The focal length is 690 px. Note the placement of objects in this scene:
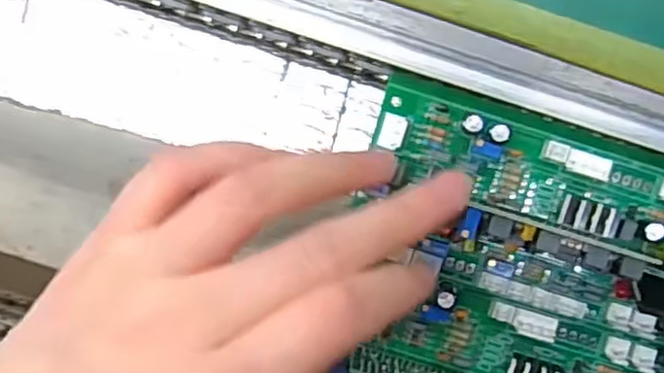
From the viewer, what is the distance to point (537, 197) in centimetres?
24.6

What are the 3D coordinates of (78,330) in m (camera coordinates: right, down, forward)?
(-0.063, 0.037, 0.177)

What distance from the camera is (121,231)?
0.18 meters

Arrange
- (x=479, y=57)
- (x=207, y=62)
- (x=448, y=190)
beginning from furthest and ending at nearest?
(x=207, y=62) > (x=479, y=57) > (x=448, y=190)

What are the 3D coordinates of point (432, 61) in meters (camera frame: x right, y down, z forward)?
(0.036, -0.043, 0.241)

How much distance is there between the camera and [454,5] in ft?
0.75

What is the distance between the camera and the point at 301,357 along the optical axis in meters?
0.16

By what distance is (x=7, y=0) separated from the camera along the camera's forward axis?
1.156 ft

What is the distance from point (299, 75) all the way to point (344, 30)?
106mm

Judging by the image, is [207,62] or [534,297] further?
[207,62]

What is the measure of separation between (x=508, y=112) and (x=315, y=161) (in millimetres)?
97

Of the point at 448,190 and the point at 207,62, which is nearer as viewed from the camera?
the point at 448,190

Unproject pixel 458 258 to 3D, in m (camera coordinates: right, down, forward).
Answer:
(0.047, 0.027, 0.248)

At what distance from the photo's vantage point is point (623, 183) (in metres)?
0.24

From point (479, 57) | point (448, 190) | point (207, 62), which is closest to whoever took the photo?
point (448, 190)

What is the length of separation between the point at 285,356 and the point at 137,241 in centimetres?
5.0

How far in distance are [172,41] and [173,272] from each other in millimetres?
203

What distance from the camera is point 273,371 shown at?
0.16 meters

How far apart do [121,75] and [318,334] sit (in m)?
0.23

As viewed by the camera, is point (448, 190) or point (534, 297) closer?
point (448, 190)

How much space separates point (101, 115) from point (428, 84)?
182 millimetres

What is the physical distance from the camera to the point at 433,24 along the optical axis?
23.5 cm

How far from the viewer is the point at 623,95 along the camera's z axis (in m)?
0.23
